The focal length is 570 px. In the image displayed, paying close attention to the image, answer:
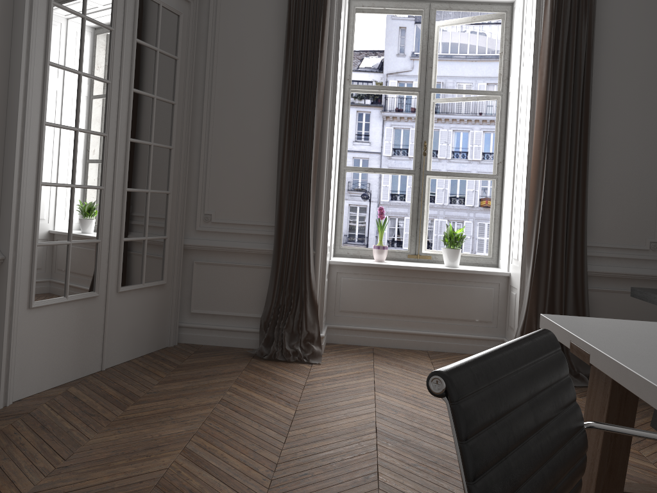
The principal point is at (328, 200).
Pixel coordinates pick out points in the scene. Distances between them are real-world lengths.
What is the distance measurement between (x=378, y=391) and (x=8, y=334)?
84.1 inches

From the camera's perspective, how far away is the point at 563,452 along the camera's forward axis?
1015 millimetres

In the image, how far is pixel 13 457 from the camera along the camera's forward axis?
2409mm

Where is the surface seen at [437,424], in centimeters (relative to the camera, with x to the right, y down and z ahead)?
(59, 121, 307)

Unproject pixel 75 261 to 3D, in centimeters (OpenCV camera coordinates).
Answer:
(-151, 37, 339)

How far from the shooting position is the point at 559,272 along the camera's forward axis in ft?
13.5

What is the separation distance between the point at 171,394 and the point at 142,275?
100 cm

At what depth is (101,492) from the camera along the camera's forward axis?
2174 millimetres

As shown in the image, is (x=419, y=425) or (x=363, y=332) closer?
(x=419, y=425)

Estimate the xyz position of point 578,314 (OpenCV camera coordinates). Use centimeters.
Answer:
(183, 84, 415)

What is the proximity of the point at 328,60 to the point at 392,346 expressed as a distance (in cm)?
237

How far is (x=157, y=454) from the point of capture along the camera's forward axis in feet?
8.27

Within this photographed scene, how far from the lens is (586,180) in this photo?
4145 millimetres

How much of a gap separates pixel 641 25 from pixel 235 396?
3.92 m

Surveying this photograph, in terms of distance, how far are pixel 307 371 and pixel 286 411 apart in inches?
30.3

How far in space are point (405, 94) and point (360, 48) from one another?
9.80 ft

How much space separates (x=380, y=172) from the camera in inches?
199

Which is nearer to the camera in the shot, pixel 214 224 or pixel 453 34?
pixel 214 224

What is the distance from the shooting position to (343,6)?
458 centimetres

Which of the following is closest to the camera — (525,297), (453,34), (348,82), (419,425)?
(419,425)

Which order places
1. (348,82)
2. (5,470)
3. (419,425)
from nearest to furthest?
(5,470), (419,425), (348,82)

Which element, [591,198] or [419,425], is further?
[591,198]

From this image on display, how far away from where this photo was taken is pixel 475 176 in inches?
196
